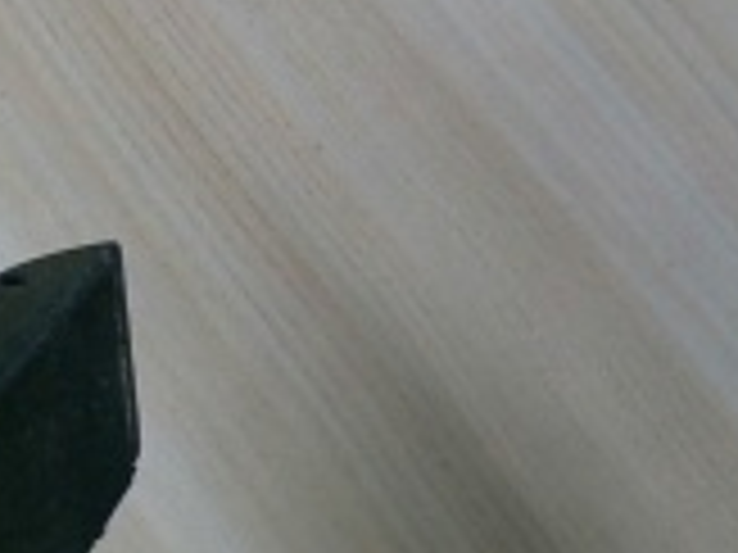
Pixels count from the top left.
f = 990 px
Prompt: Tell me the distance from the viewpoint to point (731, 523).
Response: Looking through the camera, point (731, 523) is about 14.7 cm away.

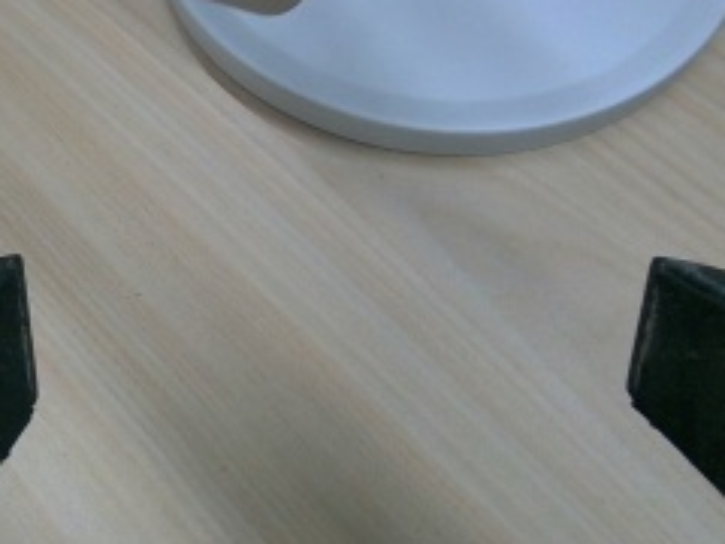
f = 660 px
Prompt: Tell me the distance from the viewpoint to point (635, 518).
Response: Looking through the camera, point (635, 518) is about 17.7 cm away.

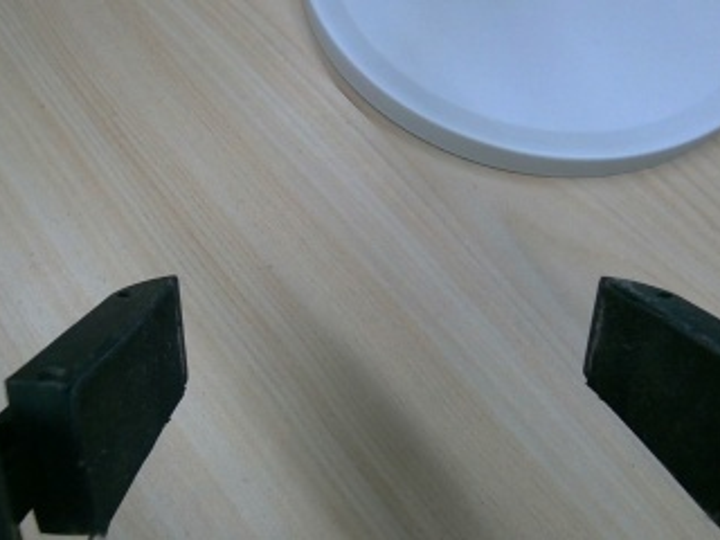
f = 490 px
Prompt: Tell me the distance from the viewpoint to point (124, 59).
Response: Looking through the camera, point (124, 59) is about 19.3 cm away.

